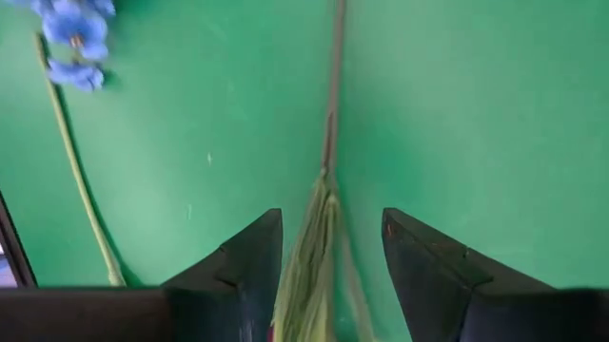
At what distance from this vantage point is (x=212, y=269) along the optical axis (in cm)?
6.3

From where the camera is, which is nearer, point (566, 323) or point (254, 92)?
point (566, 323)

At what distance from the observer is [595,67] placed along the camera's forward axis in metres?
0.15

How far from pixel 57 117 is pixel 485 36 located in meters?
0.30

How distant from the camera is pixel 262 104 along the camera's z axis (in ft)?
0.66

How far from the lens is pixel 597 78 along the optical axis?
15.6cm

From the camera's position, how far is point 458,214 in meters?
0.18

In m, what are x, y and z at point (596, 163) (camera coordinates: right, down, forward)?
(0.156, -0.002, 0.162)

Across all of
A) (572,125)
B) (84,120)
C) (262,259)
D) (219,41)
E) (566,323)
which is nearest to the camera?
(566,323)

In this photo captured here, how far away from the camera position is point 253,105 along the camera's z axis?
20.2cm

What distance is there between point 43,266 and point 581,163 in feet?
1.34

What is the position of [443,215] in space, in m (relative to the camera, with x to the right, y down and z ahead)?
(0.085, 0.028, 0.185)

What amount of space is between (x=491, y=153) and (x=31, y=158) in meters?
0.34

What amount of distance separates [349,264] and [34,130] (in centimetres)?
27.3

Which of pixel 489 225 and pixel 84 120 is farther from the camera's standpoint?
pixel 84 120

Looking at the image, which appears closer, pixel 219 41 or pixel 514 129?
pixel 514 129

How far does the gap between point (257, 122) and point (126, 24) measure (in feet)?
0.39

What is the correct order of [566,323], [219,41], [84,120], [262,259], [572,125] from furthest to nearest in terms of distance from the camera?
1. [84,120]
2. [219,41]
3. [572,125]
4. [262,259]
5. [566,323]

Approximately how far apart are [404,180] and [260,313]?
0.452ft

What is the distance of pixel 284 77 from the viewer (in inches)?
7.64

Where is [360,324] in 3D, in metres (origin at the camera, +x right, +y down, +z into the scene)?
(0.039, 0.107, 0.210)

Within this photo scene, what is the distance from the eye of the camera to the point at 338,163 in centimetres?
19.5

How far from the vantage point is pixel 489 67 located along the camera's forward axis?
0.17 metres
